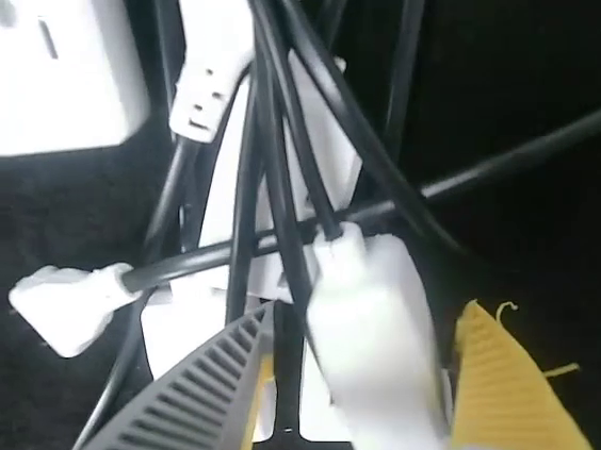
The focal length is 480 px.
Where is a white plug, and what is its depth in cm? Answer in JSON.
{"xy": [69, 303], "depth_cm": 12.1}
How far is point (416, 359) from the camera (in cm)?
10.1
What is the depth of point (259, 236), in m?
0.112
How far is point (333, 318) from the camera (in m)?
0.098
